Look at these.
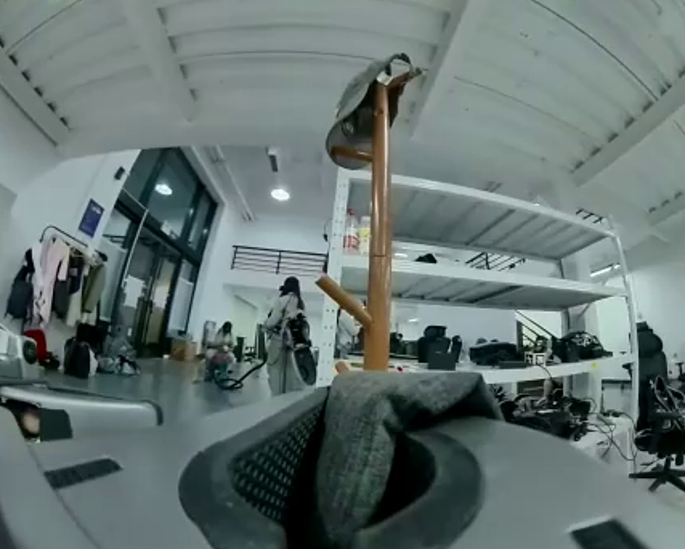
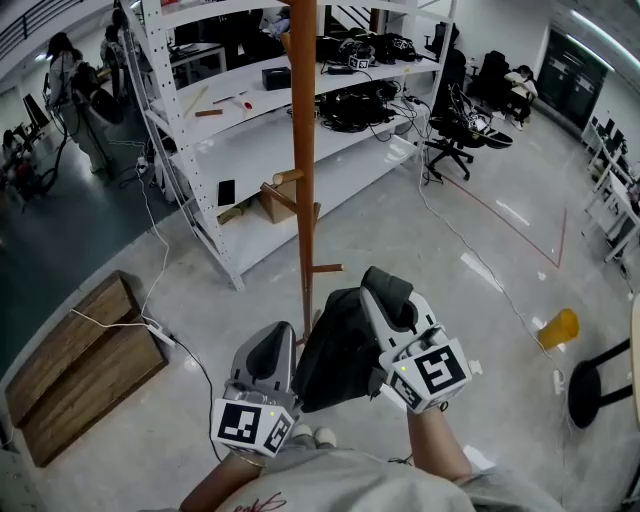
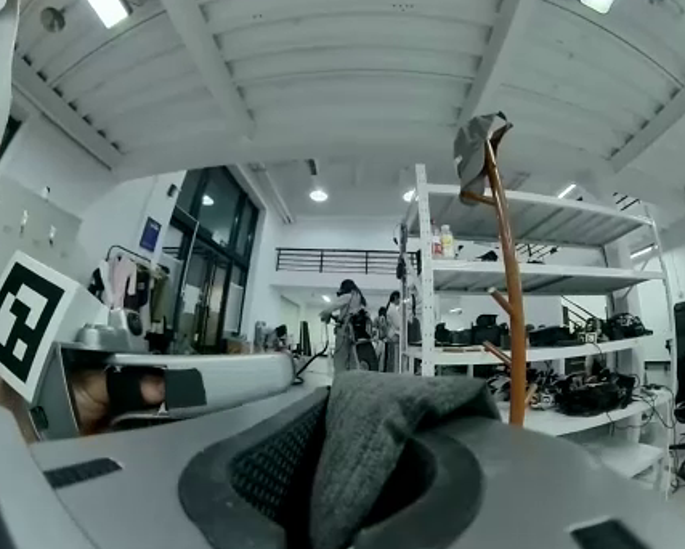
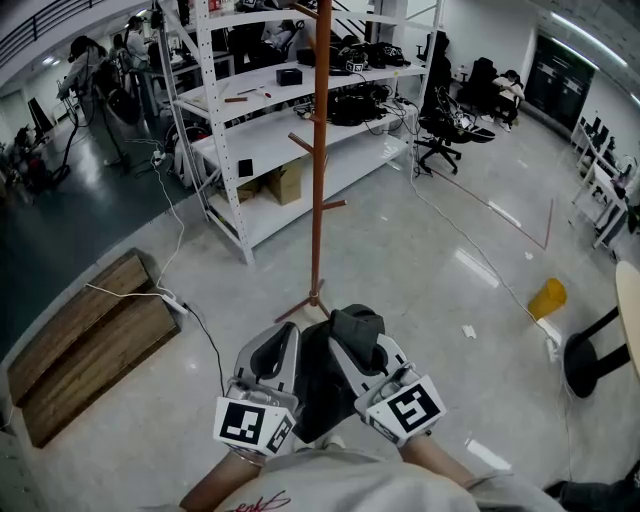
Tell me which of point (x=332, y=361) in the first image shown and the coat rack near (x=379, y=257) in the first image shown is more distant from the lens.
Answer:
Point (x=332, y=361) in the first image shown
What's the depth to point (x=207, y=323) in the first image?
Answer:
5.29 m
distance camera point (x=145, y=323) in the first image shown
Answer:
3.76 m
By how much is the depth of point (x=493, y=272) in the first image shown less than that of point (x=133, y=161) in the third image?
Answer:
1.11 m
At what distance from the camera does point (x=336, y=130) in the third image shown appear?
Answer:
1.91 m
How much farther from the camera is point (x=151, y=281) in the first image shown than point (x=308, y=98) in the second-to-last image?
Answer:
2.24 m
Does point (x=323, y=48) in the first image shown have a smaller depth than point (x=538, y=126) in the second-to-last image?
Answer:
Yep
